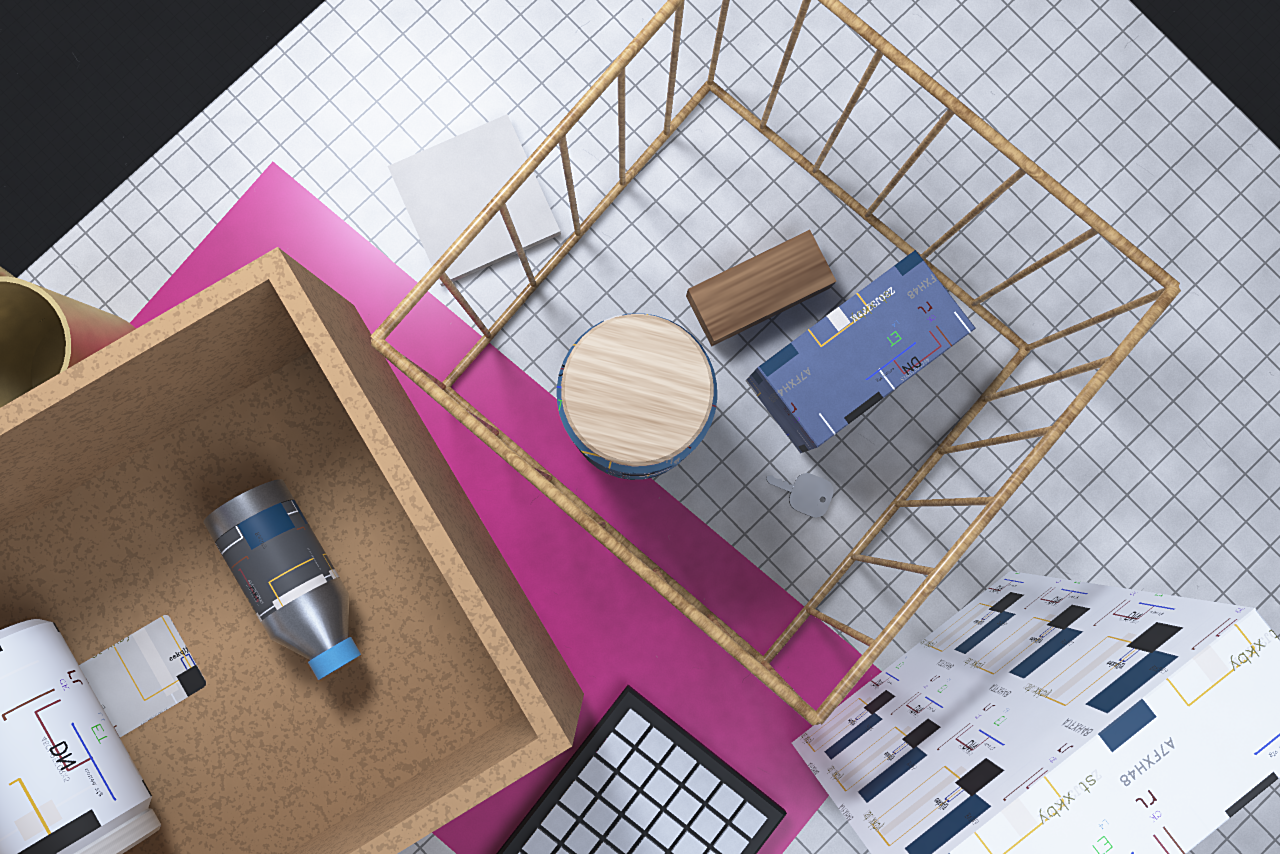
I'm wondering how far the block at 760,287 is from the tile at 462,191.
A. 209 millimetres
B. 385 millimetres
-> A
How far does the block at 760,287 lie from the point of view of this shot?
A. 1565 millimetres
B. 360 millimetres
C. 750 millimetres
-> C
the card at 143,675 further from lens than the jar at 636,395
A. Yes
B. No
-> A
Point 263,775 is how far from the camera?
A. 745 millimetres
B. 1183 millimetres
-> A
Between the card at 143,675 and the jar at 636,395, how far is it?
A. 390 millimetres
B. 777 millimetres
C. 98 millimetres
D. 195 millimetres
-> A
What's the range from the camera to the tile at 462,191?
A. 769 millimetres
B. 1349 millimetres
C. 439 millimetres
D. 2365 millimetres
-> A
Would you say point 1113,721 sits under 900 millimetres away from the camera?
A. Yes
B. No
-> A
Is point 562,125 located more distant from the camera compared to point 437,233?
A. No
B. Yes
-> A
